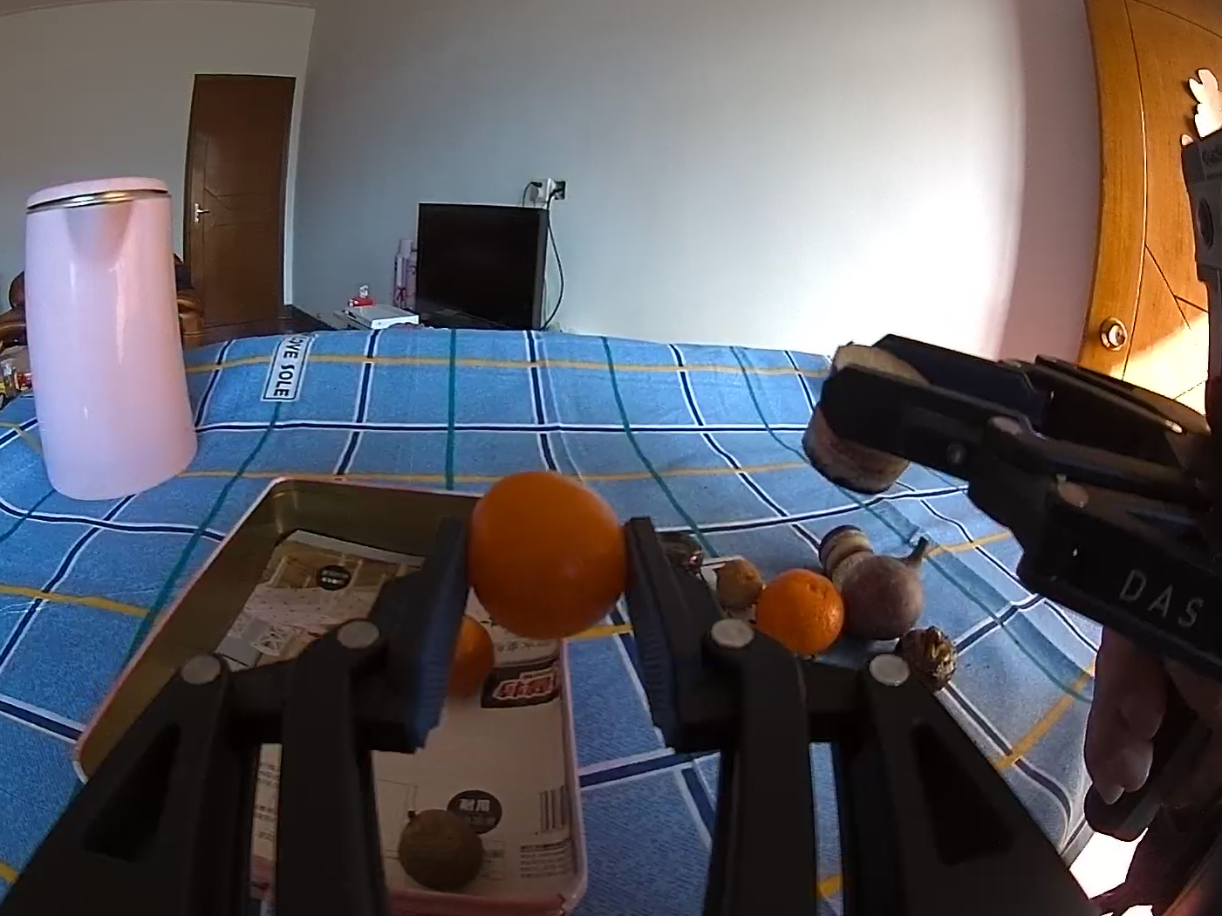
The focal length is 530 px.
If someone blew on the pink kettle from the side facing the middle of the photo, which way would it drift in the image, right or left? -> left
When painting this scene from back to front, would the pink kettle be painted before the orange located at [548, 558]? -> yes
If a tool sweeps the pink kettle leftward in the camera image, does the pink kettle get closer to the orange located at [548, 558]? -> no
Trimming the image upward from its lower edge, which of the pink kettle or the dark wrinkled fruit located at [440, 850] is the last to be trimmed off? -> the pink kettle
